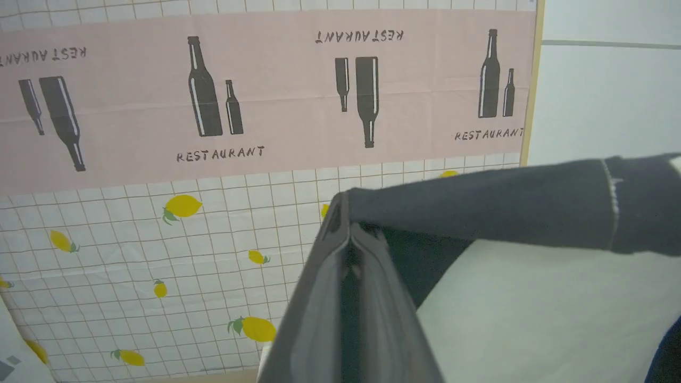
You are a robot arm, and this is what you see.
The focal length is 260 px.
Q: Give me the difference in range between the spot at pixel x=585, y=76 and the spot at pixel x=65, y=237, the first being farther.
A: 0.254 m
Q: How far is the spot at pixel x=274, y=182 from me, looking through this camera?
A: 0.564 m
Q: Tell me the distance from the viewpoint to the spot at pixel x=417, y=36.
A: 0.521 m
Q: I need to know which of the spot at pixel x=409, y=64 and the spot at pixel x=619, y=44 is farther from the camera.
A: the spot at pixel x=619, y=44
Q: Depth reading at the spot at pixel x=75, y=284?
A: 0.572 m
